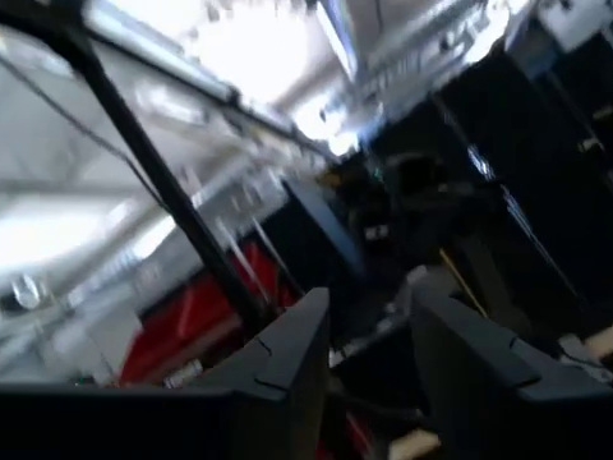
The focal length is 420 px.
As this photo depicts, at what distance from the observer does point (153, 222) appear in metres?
4.592

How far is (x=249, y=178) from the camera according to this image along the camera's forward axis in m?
4.976

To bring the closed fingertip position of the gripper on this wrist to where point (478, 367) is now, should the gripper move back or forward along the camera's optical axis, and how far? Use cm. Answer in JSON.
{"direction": "back", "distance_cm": 4.3}

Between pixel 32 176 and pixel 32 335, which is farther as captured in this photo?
pixel 32 335

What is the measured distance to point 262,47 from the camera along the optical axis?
128.49 inches

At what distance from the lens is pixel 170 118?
10.834ft

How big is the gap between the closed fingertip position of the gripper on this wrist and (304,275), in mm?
2626

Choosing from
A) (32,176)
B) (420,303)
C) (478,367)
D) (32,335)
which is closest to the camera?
(478,367)

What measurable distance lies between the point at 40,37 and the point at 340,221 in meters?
0.912

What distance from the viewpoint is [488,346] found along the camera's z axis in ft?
0.225

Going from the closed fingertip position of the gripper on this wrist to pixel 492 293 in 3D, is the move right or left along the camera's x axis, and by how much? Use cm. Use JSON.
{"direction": "right", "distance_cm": 27.4}

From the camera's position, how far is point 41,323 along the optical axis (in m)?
4.570

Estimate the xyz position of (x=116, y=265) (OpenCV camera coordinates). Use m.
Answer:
(-2.047, 0.382, 4.608)

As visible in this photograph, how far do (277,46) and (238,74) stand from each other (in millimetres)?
393

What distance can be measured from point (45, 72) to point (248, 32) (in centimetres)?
132.5

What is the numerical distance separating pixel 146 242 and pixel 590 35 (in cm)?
579.5

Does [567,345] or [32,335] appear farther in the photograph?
[32,335]

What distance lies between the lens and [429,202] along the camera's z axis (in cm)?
42.5

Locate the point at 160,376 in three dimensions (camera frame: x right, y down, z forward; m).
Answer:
(-0.886, 0.890, 2.566)

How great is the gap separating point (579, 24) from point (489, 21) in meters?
1.205

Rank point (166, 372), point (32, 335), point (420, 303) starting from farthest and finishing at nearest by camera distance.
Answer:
point (32, 335), point (166, 372), point (420, 303)

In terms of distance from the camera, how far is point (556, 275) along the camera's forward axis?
300.9 cm

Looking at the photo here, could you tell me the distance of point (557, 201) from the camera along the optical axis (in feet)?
9.876

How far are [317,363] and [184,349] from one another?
267.2 cm

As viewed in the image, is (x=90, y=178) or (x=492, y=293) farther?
(x=90, y=178)

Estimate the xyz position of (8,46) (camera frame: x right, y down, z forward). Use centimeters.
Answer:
(-154.0, -94.8, 223.3)

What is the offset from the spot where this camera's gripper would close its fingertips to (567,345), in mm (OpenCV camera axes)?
(475, 198, 642)
